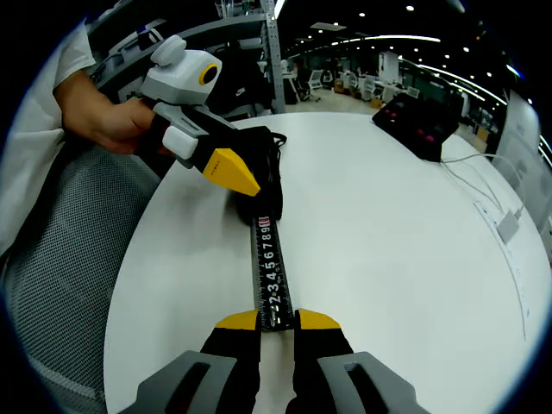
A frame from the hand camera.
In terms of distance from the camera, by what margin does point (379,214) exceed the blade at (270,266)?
4.4 cm.

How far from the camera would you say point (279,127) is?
40.5 cm.

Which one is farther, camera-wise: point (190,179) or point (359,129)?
Point (359,129).

